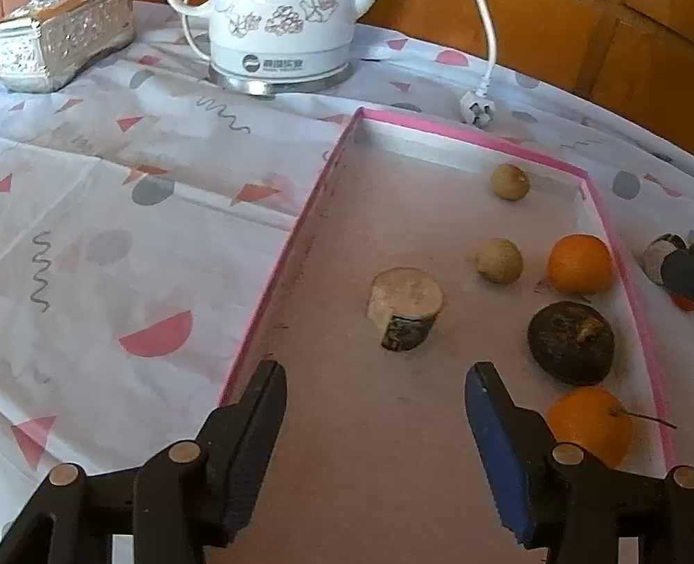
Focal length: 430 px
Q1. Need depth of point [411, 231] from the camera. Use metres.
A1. Looks like 0.254 m.

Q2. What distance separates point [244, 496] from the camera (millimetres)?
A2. Its depth is about 71 mm.

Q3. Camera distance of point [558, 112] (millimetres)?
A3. It's roughly 426 mm from the lens.

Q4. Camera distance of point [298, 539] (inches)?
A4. Roughly 5.3 in.

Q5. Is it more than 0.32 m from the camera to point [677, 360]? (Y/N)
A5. N

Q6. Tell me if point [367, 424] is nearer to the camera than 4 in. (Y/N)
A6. N

